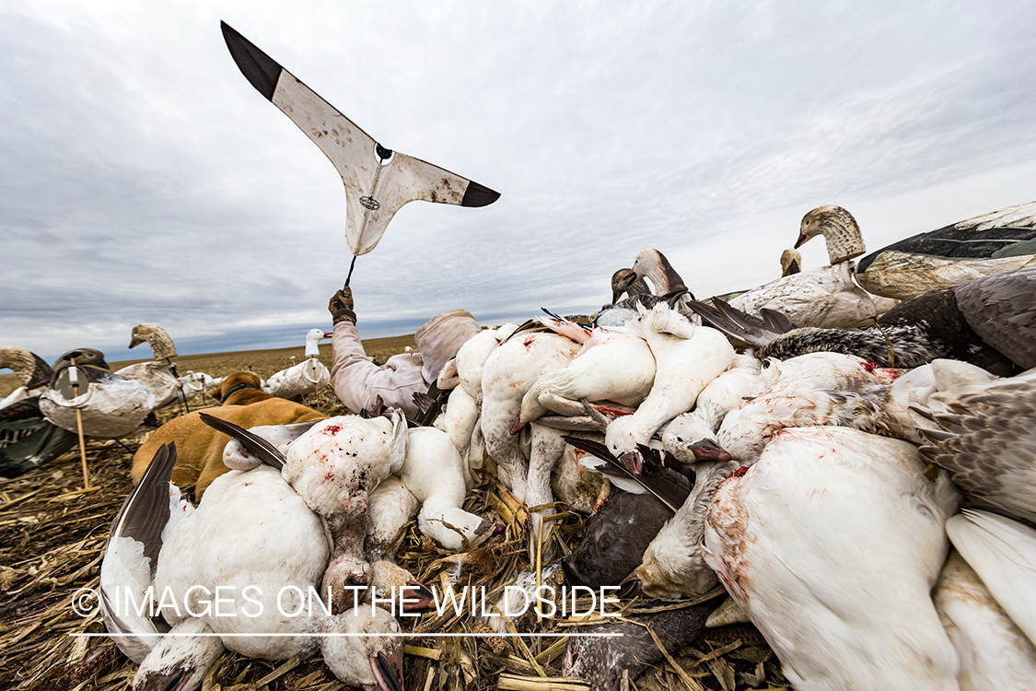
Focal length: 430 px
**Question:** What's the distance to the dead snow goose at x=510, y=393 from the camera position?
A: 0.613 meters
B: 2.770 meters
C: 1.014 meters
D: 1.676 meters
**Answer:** C

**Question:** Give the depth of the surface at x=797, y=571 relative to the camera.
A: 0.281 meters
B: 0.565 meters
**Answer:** B

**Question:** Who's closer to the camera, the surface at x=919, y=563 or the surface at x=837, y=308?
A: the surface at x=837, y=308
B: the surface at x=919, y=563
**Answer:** B

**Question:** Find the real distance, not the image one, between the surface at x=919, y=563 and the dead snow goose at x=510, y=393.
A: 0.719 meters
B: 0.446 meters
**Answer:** A

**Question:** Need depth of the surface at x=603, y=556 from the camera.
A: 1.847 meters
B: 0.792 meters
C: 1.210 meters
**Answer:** B

